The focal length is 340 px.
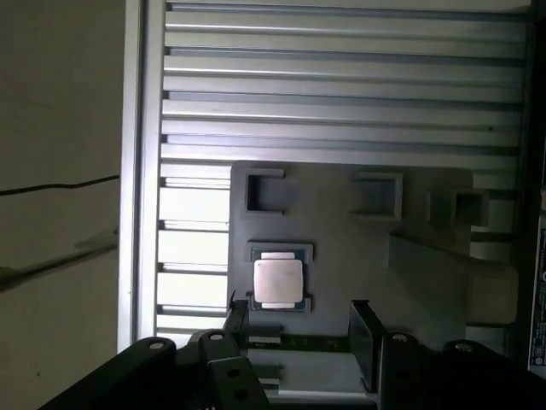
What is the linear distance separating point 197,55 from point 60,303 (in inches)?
45.78

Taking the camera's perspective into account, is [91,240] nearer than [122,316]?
No

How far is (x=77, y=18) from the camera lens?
3.638ft

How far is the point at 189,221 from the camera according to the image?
31.2 cm

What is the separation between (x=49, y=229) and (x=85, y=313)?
1.016 ft

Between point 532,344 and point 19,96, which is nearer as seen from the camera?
point 532,344

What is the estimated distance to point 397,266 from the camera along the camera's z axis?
0.913ft

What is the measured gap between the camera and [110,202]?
3.694 feet

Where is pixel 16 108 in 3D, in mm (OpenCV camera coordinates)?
(-865, -336, 1120)

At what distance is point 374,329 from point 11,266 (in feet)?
4.555

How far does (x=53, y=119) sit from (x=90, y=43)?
0.929 ft

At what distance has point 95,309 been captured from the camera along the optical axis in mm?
1141

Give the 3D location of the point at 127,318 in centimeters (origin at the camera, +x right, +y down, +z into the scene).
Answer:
(-13.7, 10.2, 31.3)

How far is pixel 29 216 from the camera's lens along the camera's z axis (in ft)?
3.716

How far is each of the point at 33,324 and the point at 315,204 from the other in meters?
1.276

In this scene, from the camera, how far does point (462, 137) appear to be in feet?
0.998

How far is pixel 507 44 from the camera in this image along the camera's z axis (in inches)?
11.80

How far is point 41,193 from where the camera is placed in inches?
44.47

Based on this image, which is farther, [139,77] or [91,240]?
[91,240]

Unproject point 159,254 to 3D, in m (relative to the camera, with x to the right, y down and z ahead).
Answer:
(-0.107, 0.042, 0.313)

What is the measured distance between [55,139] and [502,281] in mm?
1307
